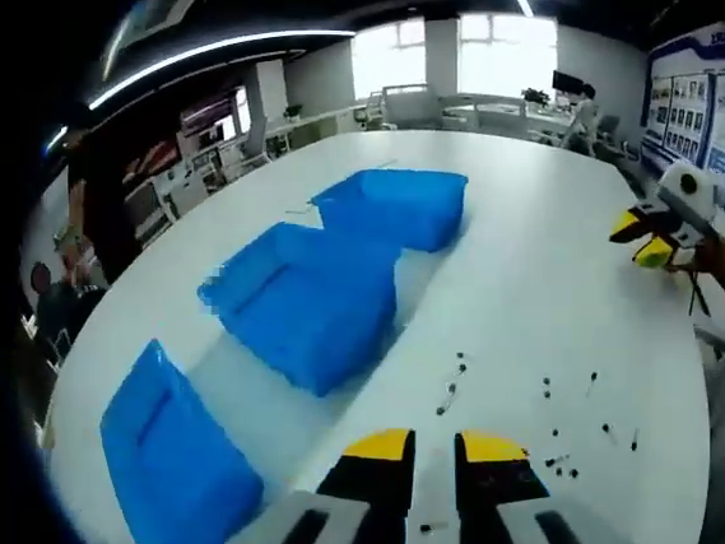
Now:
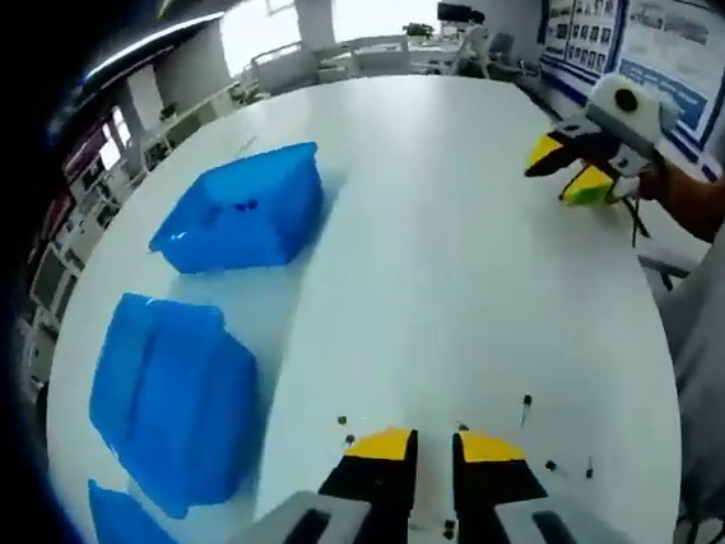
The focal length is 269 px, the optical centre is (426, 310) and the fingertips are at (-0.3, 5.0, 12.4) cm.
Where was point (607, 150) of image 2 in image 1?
[672, 226]
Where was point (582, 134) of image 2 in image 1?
[655, 212]
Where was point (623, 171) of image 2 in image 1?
[683, 243]
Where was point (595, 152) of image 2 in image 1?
[663, 227]
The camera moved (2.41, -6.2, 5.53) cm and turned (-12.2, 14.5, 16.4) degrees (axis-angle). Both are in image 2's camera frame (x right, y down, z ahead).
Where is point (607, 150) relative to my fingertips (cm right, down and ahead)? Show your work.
Same point in image 1: (672, 226)
Lens distortion: too large to triangulate
Depth ≈ 16.9 cm
Right of the camera ≈ 16.3 cm
Down from the camera ≈ -14.4 cm
From the fingertips = (right, down, depth) − fingertips = (16.3, -14.4, 16.9) − (-0.3, 5.0, 12.4) = (16.6, -19.4, 4.5) cm
Would closing now pinch that exact spot? no
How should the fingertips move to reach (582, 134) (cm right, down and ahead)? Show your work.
Same point in image 1: (655, 212)
Lens distortion: too large to triangulate
Depth ≈ 16.6 cm
Right of the camera ≈ 13.6 cm
Down from the camera ≈ -15.3 cm
From the fingertips = (right, down, depth) − fingertips = (13.6, -15.3, 16.6) − (-0.3, 5.0, 12.4) = (13.9, -20.3, 4.2) cm
Would closing now pinch that exact spot? no
